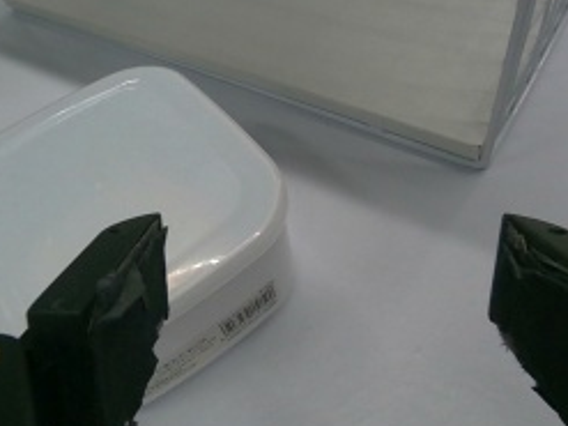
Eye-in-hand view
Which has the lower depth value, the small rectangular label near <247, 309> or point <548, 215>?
I'd say the small rectangular label near <247, 309>.
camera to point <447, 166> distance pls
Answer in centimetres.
Somewhere near 25.4 cm.
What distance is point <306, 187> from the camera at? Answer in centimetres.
26.0 cm from the camera.
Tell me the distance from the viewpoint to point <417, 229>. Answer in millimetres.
I'd say 235 mm.
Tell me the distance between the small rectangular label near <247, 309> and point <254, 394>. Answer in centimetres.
Best guess: 3.6 cm.
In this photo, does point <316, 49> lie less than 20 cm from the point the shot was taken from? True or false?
false
